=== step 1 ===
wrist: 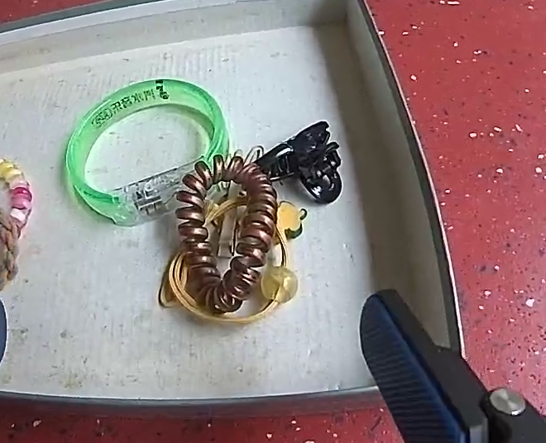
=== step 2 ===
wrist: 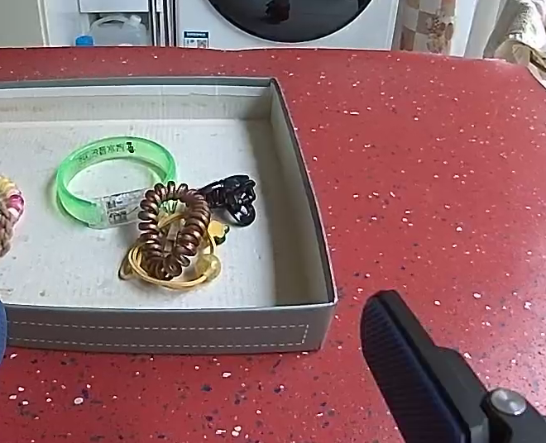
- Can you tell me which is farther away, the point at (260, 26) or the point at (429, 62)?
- The point at (260, 26).
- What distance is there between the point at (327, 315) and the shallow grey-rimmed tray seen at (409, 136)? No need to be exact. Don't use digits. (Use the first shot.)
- Seven centimetres.
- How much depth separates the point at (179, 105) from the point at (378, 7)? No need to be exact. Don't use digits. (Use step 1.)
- Four centimetres.
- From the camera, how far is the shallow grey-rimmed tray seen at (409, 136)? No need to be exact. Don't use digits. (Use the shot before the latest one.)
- Nineteen centimetres.
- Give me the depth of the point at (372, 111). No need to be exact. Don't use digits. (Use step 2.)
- Forty-one centimetres.
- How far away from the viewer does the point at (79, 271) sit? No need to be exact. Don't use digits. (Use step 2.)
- Twenty-five centimetres.
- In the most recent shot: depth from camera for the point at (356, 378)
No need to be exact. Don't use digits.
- Twenty-three centimetres.
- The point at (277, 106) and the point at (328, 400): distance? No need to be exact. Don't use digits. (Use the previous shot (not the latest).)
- Fifteen centimetres.
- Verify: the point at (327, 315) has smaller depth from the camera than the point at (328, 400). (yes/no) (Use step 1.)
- No.
